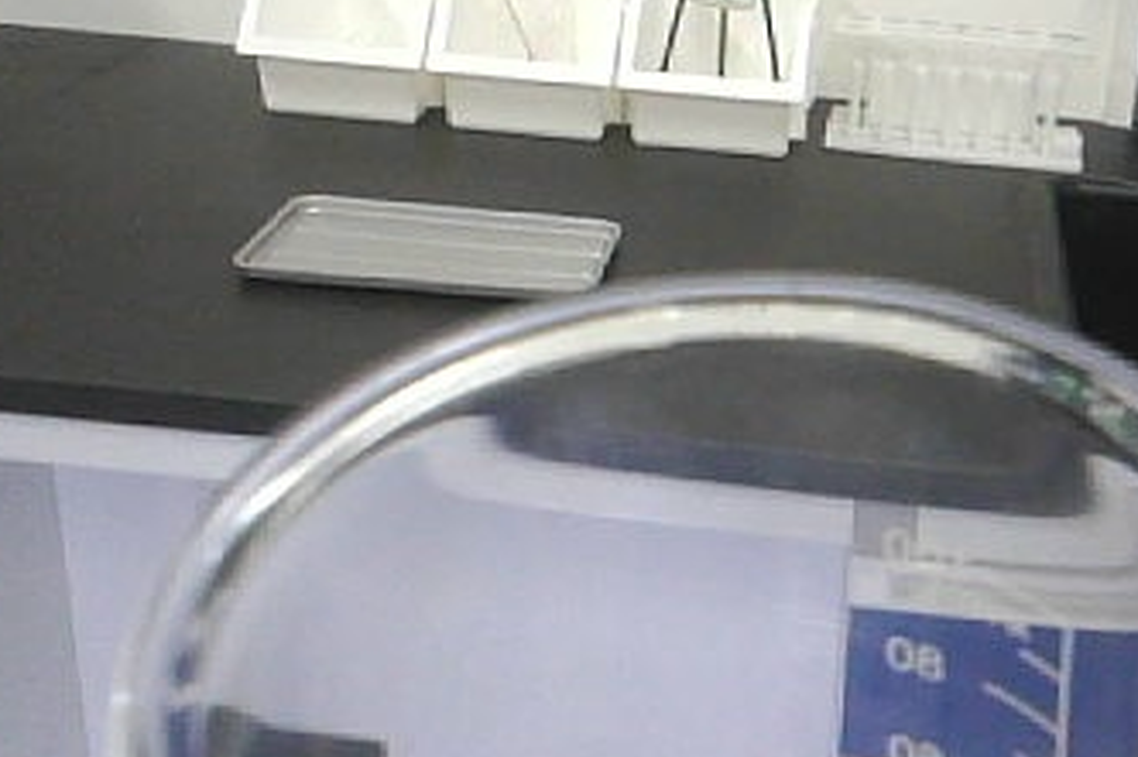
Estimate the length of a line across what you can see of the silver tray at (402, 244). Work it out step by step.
Actual span: about 24.2 cm
Edges: (253, 234), (609, 260)
Span in pixels = sqrt((609 - 253)^2 + (260 - 234)^2) = 357 px
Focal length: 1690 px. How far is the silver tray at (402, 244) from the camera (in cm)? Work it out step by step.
Depth = focal length * actual span / span in pixels = 1690 * 24.2 / 357 = 114.6 cm
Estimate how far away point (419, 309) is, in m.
1.083
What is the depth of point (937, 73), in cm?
144.8
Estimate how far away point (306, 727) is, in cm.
10.6
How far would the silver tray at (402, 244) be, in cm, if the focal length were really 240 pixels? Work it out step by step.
Depth = focal length * actual span / span in pixels = 240 * 24.2 / 357 = 16.3 cm
